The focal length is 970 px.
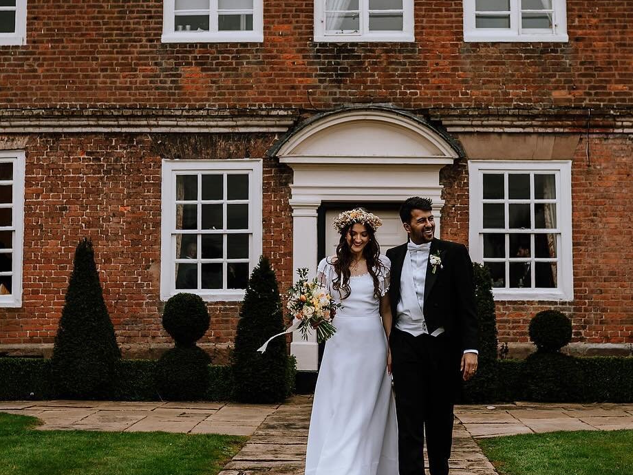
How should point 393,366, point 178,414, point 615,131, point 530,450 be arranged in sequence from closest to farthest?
point 393,366, point 530,450, point 178,414, point 615,131

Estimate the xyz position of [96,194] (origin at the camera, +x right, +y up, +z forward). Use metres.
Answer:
(-2.96, 0.58, 13.20)

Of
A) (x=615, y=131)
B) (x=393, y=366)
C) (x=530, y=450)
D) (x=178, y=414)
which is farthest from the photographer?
(x=615, y=131)

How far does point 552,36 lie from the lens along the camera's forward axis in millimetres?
12960

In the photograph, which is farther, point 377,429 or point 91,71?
point 91,71

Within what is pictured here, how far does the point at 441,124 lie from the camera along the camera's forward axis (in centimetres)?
1285

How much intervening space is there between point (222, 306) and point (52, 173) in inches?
116

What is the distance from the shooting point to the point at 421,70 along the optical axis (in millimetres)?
12990

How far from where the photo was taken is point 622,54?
12879mm

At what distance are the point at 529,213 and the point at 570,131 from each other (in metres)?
1.23

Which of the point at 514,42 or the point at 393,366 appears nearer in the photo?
the point at 393,366

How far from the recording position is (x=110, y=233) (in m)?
13.1

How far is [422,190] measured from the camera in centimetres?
1277

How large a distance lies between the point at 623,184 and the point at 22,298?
27.0ft

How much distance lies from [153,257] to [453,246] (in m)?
7.38

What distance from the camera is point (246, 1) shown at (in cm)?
1335

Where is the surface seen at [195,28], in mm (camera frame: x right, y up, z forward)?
(-1676, 2887, 13400)

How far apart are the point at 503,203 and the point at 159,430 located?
5872 millimetres

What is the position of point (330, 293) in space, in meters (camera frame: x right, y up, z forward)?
(0.10, -0.37, 6.45)

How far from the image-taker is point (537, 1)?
1310 centimetres

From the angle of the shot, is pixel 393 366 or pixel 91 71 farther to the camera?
pixel 91 71

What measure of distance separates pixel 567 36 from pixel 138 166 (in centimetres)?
608

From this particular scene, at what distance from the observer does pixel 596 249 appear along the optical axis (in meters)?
12.7
